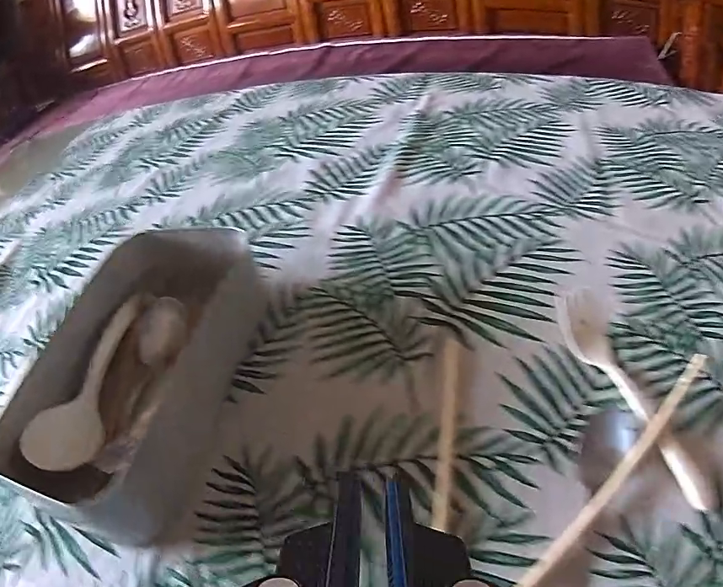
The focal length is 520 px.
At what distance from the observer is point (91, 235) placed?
0.510 metres

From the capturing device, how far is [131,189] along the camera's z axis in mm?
565

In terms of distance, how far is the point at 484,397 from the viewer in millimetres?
279

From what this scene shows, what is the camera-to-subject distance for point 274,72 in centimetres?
114.2

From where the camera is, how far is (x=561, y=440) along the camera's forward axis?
249mm

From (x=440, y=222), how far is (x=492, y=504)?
23.0 cm

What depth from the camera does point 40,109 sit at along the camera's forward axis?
1605mm

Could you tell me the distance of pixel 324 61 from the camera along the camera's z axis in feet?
3.682

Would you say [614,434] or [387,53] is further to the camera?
[387,53]

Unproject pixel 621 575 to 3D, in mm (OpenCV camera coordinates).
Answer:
(121, 126, 191)

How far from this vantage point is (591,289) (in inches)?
12.71

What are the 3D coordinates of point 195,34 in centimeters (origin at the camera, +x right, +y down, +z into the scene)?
(-49.4, -79.6, 138.0)

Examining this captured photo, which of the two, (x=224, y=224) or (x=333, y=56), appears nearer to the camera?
(x=224, y=224)

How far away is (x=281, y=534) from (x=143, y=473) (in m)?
0.076

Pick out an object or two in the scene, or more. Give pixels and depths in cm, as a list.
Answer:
- white plastic spoon (618,377): 26.3 cm
- loose chopstick (445,417): 27.2 cm
- metal spoon (607,452): 23.3 cm

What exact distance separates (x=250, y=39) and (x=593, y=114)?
1138mm

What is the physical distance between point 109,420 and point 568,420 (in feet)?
0.929

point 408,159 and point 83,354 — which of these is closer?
point 83,354
